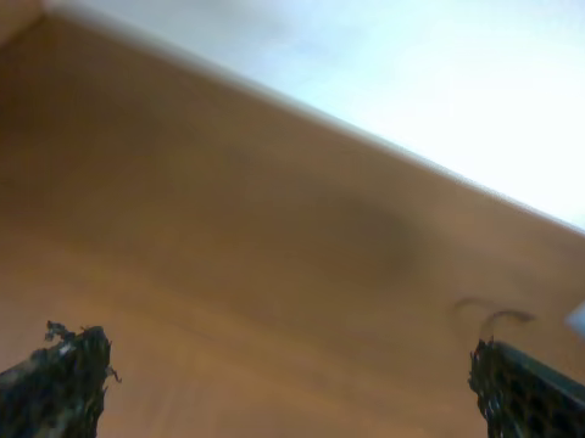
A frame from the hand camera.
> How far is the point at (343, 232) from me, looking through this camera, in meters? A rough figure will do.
It's roughly 0.64 meters from the lens.
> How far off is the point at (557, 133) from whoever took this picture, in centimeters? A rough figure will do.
Estimated at 63 centimeters.
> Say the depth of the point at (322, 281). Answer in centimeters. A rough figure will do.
59 centimeters, roughly.
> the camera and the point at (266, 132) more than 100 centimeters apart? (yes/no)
No.
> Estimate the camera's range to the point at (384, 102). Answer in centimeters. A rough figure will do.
69 centimeters, roughly.
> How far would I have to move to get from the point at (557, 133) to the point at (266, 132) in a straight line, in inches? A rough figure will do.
19 inches or so.
